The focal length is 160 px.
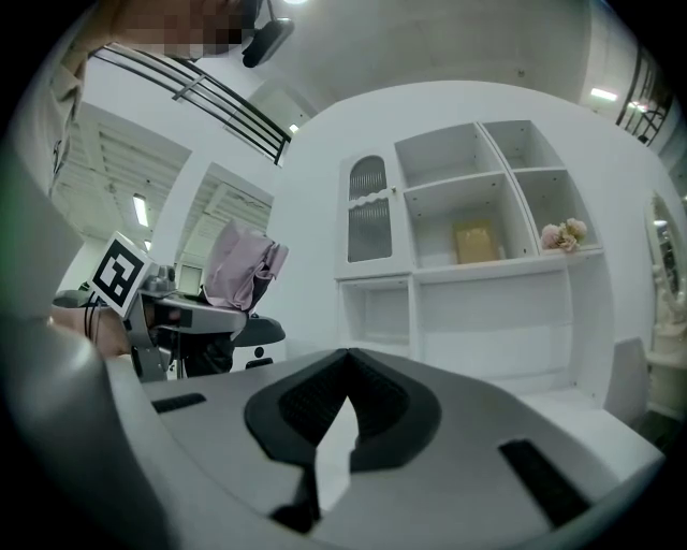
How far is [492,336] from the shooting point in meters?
0.481

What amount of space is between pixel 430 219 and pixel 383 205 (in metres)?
0.279

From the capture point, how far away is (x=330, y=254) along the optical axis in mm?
1004

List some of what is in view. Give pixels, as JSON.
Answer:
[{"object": "umbrella", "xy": [240, 264]}]

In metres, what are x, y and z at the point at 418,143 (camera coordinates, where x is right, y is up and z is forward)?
(0.329, 0.596, 0.595)

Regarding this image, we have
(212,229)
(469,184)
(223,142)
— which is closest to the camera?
(469,184)

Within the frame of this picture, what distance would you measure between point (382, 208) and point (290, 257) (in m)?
0.882

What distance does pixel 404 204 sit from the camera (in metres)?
0.532

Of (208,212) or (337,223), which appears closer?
(337,223)

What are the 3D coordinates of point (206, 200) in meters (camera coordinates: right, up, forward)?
(-2.105, 1.087, 1.867)

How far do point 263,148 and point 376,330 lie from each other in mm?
2486

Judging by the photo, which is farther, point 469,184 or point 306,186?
point 306,186

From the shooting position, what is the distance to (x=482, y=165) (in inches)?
20.52

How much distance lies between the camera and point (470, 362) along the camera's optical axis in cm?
50.2

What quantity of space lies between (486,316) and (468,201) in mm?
470

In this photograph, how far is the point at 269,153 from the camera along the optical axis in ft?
5.918

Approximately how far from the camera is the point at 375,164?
0.640 metres

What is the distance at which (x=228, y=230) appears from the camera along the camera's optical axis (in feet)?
0.575
